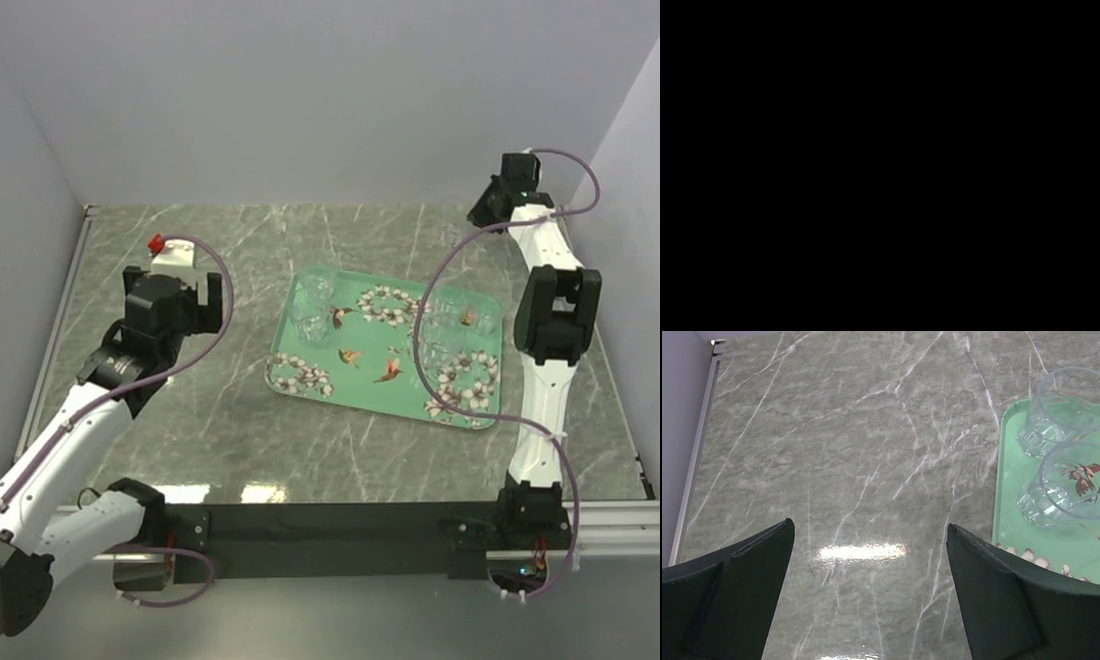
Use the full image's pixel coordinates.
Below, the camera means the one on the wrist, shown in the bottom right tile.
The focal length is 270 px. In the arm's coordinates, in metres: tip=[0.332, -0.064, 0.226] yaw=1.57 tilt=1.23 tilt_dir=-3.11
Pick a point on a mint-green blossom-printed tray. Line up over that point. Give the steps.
Mint-green blossom-printed tray: at (1008, 489)
Where the gripper would land: (889, 566)
Offset right in the image ≈ 0.160 m
Offset up in the image ≈ 0.100 m
Image right, in the arm's axes = (cos(yaw), sin(yaw)) = (cos(1.57), sin(1.57)) = (0.001, 1.000)
Image up, in the arm's axes = (-sin(yaw), cos(yaw)) = (-1.000, 0.001)
Move = offset right × image right + offset up × image up = 0.160 × (0.001, 1.000) + 0.100 × (-1.000, 0.001) = (-0.100, 0.160) m
Goal = tip + move = (0.332, -0.064) + (-0.100, 0.160) = (0.232, 0.096) m
Distance to move = √((-0.100)² + 0.160²) = 0.189 m
Lined up already (within 0.02 m)? 0.189 ≥ 0.02, so no
